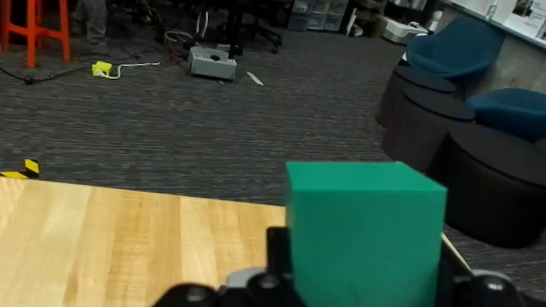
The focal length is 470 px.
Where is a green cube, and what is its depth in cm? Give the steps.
Location: (365, 257)
Opposite edges: (289, 245), (441, 245)
Size in the image = 441 - 289 = 152 px
Physical size: about 4.6 cm
Distance from the camera = focal length * physical size / size in the image = 470 * 4.6 / 152 = 14.2 cm
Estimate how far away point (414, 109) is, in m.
2.691
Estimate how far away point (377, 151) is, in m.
2.853
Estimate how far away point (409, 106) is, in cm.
272.0
